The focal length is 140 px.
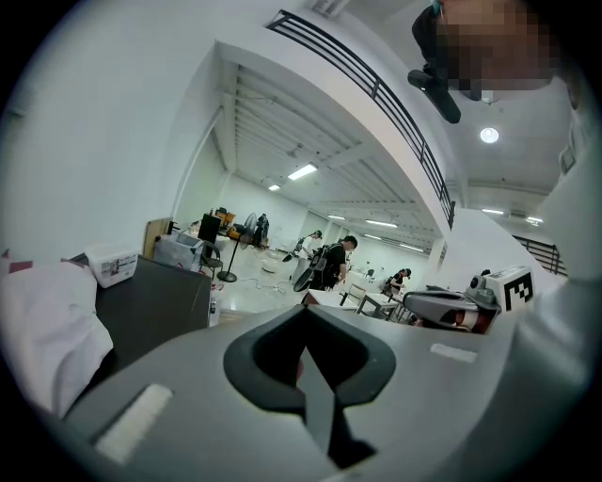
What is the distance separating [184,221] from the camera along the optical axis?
2.456m

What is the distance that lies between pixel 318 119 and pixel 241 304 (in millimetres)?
2895

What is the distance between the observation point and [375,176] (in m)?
2.409

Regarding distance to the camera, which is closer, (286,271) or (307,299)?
(307,299)

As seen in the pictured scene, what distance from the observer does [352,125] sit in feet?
3.985

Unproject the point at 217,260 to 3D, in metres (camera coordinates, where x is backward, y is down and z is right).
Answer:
(-2.270, 0.386, -1.496)

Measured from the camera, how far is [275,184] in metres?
4.584

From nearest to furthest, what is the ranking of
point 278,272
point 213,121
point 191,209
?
point 213,121, point 191,209, point 278,272

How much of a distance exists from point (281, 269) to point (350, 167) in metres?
3.405

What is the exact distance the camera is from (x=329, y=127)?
1642 millimetres

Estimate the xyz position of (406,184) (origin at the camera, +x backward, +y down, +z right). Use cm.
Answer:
(-177.3, -79.5, 154.5)

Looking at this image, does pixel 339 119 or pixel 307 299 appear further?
pixel 307 299

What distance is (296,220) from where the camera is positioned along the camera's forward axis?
5.179 metres

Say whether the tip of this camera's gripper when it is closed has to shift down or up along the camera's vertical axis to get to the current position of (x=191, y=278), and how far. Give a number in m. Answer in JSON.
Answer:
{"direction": "down", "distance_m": 0.093}

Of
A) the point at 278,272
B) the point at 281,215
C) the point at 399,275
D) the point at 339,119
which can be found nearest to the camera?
the point at 339,119

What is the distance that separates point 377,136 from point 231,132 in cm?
268.7

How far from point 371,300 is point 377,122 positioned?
103.07 inches

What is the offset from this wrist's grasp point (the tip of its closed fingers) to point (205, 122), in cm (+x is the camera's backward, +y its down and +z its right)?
(-119.7, -153.6, -125.6)

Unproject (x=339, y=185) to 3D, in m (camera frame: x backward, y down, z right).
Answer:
(-3.496, -1.357, 0.933)

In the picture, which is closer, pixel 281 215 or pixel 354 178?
pixel 354 178

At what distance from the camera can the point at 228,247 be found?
4.353 m

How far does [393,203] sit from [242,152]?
4136 millimetres

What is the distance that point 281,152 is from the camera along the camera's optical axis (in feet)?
9.157

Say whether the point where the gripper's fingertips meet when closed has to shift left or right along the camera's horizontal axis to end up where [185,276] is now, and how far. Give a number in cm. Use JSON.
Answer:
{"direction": "left", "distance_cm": 43.9}

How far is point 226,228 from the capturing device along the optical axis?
5.023m

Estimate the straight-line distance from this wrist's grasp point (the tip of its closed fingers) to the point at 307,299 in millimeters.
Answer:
1805

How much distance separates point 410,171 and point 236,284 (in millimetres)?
3435
